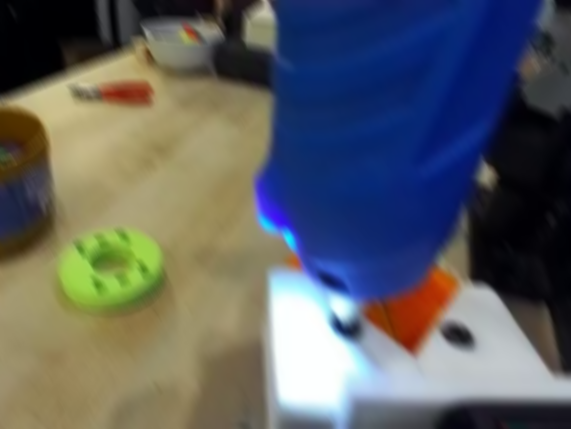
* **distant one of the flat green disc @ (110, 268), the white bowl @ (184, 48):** The white bowl.
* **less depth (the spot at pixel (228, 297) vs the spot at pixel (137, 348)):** The spot at pixel (137, 348).
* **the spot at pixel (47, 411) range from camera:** 274 mm.
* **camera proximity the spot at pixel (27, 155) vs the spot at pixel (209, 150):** The spot at pixel (27, 155).
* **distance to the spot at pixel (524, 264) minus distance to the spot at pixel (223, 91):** -342 mm.
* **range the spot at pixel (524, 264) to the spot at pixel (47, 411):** 439 mm.
